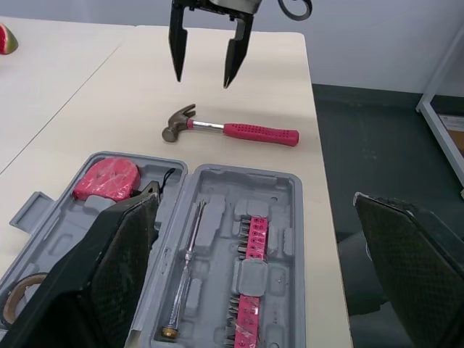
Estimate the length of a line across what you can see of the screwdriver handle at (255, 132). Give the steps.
Actual span: about 10.2 cm
Edges: (223, 129), (299, 138)
Apparent span = sqrt((299 - 223)^2 + (138 - 129)^2) = 77 px
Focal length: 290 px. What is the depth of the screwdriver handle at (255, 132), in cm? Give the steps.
Distance = focal length * actual span / apparent span = 290 * 10.2 / 77 = 38.4 cm
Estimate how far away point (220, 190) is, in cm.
32.1
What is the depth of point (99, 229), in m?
0.069
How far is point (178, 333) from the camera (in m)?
0.217
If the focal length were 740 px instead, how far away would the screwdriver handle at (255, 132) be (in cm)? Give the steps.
Distance = focal length * actual span / apparent span = 740 * 10.2 / 77 = 98.0 cm
